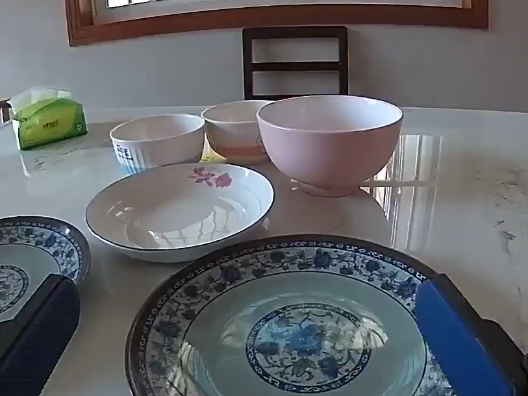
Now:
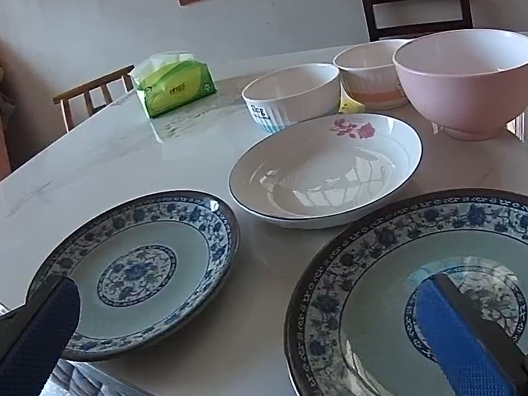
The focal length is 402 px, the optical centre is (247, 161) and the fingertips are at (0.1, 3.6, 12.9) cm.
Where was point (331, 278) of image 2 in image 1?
[174, 306]
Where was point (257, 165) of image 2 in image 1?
[115, 200]
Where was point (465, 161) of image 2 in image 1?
[319, 212]
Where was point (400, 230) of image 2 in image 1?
[245, 268]
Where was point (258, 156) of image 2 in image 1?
[117, 192]
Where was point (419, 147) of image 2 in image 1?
[271, 195]
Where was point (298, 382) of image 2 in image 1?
out of view
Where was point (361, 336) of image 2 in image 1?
[202, 361]
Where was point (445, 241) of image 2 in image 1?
[290, 281]
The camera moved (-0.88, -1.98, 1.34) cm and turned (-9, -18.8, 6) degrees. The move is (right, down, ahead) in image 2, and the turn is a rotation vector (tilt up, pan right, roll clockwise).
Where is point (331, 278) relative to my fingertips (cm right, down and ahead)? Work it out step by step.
Match in image 1: (174, 306)
Lens distortion: too large to triangulate
Estimated depth ≈ 23.4 cm
Right of the camera ≈ 5.1 cm
Down from the camera ≈ 7.1 cm
From the fingertips = (right, down, depth) - fingertips = (5.1, 7.1, 23.4) - (0.1, 3.6, 12.9) = (5.0, 3.5, 10.5) cm
Would closing now pinch that exact spot? no
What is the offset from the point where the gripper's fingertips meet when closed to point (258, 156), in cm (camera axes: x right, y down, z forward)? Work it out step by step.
Match in image 1: (117, 192)
Lens distortion: too large to triangulate
Estimated depth ≈ 38.9 cm
Right of the camera = (x - centre x) × depth / focal length = (258 - 247) × 38.9 / 402 = 1.1 cm
Down from the camera = (y - centre y) × depth / focal length = (156 - 161) × 38.9 / 402 = -0.5 cm
From the fingertips = (right, down, depth) - fingertips = (1.1, -0.5, 38.9) - (0.1, 3.6, 12.9) = (1.0, -4.1, 26.0) cm
Would closing now pinch that exact spot? no
